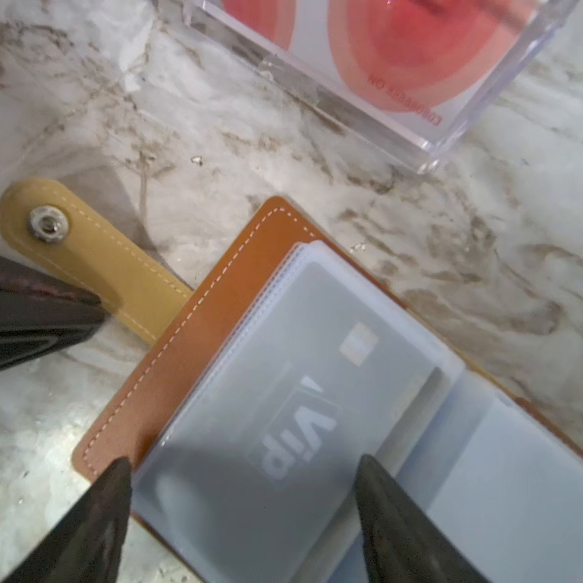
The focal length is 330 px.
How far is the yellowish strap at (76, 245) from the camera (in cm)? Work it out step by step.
Actual span ≈ 6.3 cm
Opposite edges: (5, 192), (173, 317)
Span in the image = sqrt((173 - 5)^2 + (317 - 192)^2) = 209 px
Distance = focal length * actual span / span in the image = 330 * 6.3 / 209 = 9.9 cm
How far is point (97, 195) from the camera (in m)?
0.11
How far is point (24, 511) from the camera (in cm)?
10.3
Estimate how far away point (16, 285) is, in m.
0.08
